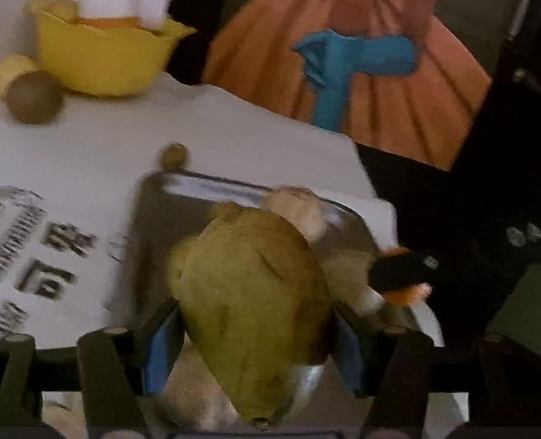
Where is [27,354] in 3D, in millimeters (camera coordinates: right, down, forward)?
(-51, 29, 83)

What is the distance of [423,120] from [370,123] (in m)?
0.122

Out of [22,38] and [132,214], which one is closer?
[132,214]

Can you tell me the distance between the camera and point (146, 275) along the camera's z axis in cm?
28.2

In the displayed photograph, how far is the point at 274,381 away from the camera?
0.411ft

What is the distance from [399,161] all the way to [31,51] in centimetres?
77.3

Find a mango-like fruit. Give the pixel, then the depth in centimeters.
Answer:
[251,303], 12.8 centimeters

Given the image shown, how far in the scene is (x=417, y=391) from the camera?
7.7 cm

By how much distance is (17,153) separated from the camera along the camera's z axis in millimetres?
357

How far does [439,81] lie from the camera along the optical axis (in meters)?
0.880

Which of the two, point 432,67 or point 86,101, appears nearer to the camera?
point 86,101

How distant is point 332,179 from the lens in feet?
1.709

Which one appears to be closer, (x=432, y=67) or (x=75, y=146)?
(x=75, y=146)

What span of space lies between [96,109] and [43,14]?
13.3 centimetres

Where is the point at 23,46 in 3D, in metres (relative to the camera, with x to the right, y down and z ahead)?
(-0.325, -0.226, 0.497)

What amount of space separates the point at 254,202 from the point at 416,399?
0.334 m

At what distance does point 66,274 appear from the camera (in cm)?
26.3

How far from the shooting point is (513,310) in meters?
0.845
